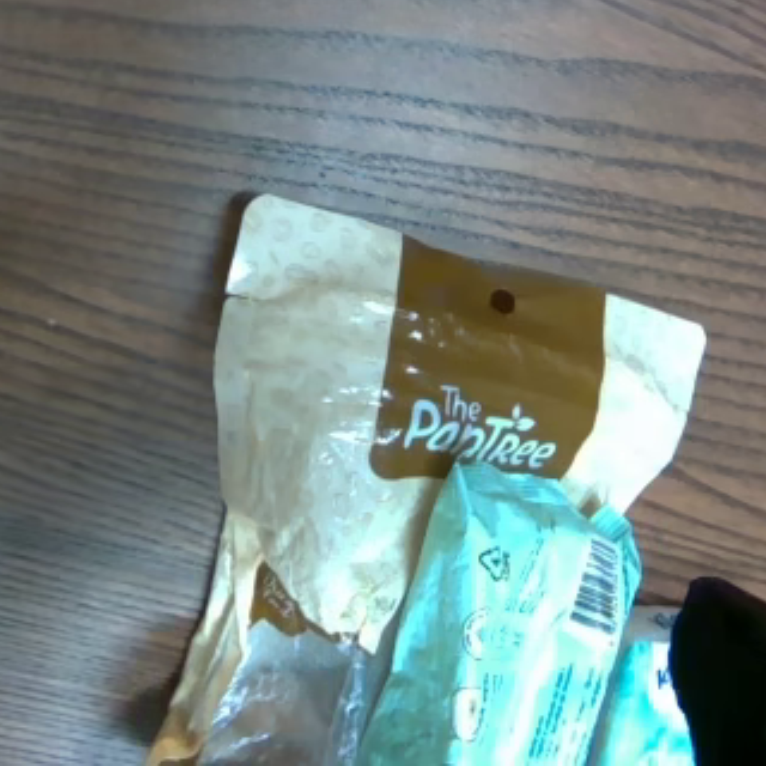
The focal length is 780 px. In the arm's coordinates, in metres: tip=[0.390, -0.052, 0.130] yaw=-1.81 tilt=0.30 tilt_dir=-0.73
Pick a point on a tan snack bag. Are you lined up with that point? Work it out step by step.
Tan snack bag: at (415, 357)
Where the gripper would land: (228, 390)
Offset right in the picture ≈ 0.047 m
Offset up in the picture ≈ 0.008 m
Picture right, in the arm's axes = (cos(yaw), sin(yaw)) = (cos(-1.81), sin(-1.81)) = (-0.237, -0.972)
Picture up, in the arm's axes = (-sin(yaw), cos(yaw)) = (0.972, -0.237)
Move = offset right × picture right + offset up × picture up = 0.047 × (-0.237, -0.972) + 0.008 × (0.972, -0.237) = (-0.003, -0.048) m
Goal = tip + move = (0.390, -0.052) + (-0.003, -0.048) = (0.387, -0.100) m
Length of the move = √((-0.003)² + (-0.048)²) = 0.048 m
Lined up (within 0.02 m)? 0.048 ≥ 0.02, so no
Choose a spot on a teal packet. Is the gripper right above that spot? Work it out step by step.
Teal packet: at (525, 582)
Where the gripper would land: (228, 390)
Offset right in the picture ≈ 0.076 m
Offset up in the picture ≈ -0.048 m
Picture right, in the arm's axes = (cos(yaw), sin(yaw)) = (cos(-1.81), sin(-1.81)) = (-0.237, -0.972)
Picture up, in the arm's axes = (-sin(yaw), cos(yaw)) = (0.972, -0.237)
Move = offset right × picture right + offset up × picture up = 0.076 × (-0.237, -0.972) + (-0.048) × (0.972, -0.237) = (-0.065, -0.062) m
Goal = tip + move = (0.390, -0.052) + (-0.065, -0.062) = (0.325, -0.114) m
Length of the move = √((-0.065)² + (-0.062)²) = 0.090 m
Lined up (within 0.02 m)? 0.090 ≥ 0.02, so no
